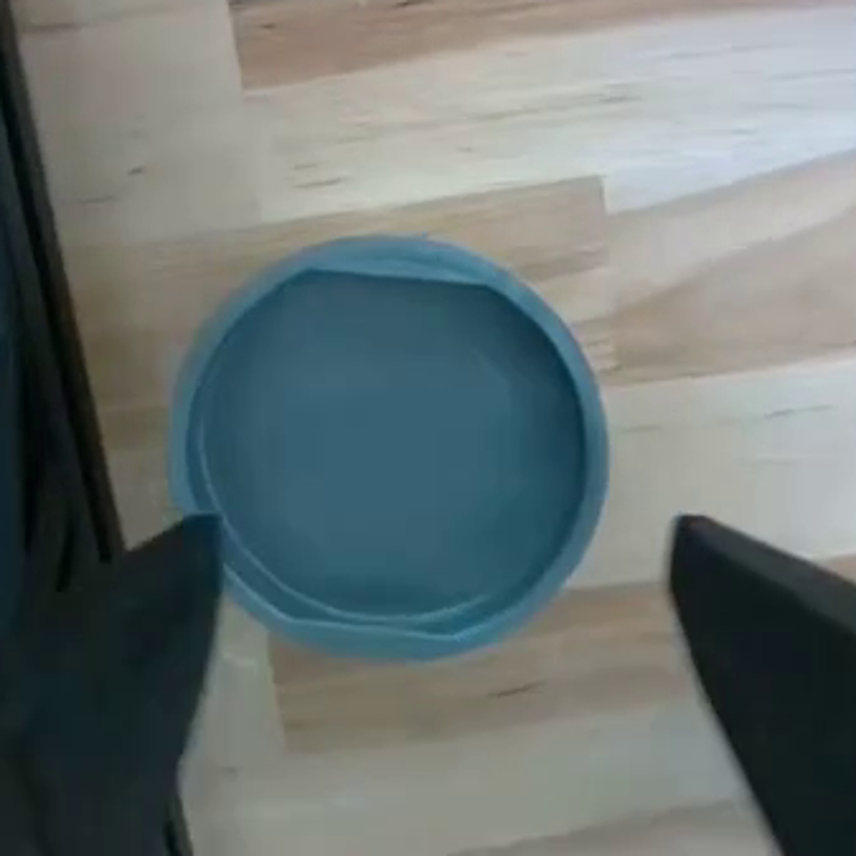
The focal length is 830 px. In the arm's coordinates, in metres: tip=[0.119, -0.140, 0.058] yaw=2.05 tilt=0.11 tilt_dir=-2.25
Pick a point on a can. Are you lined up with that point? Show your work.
Can: at (392, 438)
Where the gripper would land: (444, 500)
Gap right in the picture ≈ -0.008 m
Gap up in the picture ≈ 0.010 m
Picture right, in the arm's axes = (cos(yaw), sin(yaw)) = (cos(2.05), sin(2.05)) = (-0.461, 0.887)
Picture up, in the arm's axes = (-sin(yaw), cos(yaw)) = (-0.887, -0.461)
Move = gap right × picture right + gap up × picture up = -0.008 × (-0.461, 0.887) + 0.010 × (-0.887, -0.461) = (-0.005, -0.012) m
Target = tip + move = (0.119, -0.140) + (-0.005, -0.012) = (0.114, -0.152) m
Distance to move = √((-0.005)² + (-0.012)²) = 0.013 m
Lined up (within 0.02 m)? 0.013 < 0.02, so yes
